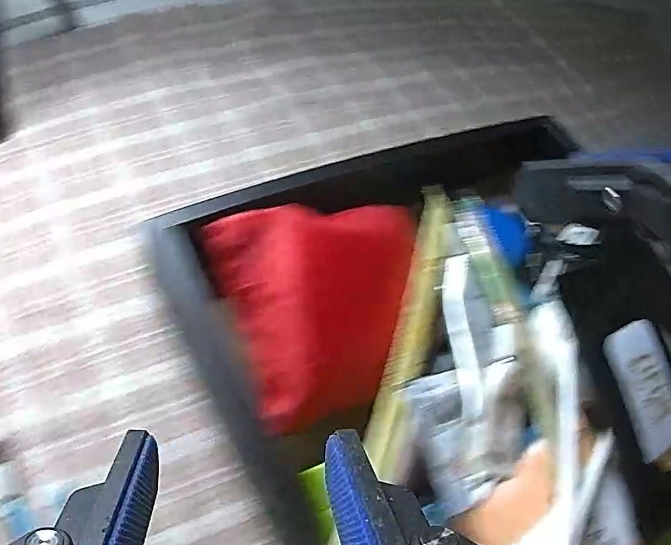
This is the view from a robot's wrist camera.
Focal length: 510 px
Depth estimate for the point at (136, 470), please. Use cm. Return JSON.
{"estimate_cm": 9.2}

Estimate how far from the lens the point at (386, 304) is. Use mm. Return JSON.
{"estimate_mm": 243}

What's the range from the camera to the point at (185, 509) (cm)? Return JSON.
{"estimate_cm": 20.3}

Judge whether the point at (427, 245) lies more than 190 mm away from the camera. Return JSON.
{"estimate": true}

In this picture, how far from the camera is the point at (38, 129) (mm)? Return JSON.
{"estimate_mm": 285}

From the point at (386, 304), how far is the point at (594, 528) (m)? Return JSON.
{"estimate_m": 0.150}

